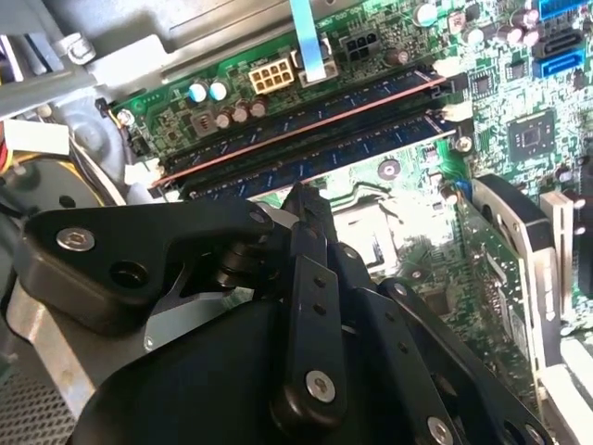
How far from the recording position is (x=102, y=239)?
0.072 m

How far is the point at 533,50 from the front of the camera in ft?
0.536

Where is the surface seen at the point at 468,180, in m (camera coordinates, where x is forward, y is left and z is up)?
(0.191, -0.091, 0.022)

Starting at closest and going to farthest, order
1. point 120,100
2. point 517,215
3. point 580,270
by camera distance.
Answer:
point 517,215, point 120,100, point 580,270

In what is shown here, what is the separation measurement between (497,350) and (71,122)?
28.9 centimetres

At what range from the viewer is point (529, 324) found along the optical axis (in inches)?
6.12

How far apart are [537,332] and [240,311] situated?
5.63 inches

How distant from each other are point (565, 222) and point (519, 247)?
0.244 ft

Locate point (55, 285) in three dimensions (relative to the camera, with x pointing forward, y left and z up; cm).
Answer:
(6.3, 4.2, -1.1)

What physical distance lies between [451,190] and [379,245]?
0.050 meters

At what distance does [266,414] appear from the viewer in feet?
0.197

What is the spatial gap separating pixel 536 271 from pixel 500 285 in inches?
1.21

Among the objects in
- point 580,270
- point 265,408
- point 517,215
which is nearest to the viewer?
point 265,408

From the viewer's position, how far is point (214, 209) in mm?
102

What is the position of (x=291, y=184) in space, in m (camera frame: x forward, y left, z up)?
(0.167, 0.002, 0.017)

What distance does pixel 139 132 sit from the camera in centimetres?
19.1

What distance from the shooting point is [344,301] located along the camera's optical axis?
4.02 inches

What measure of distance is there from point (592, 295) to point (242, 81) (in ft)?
0.806

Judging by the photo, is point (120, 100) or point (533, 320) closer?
point (533, 320)

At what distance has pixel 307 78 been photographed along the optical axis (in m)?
0.167

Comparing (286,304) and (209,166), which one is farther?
(209,166)

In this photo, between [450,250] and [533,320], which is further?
[450,250]

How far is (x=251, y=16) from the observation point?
0.568 feet
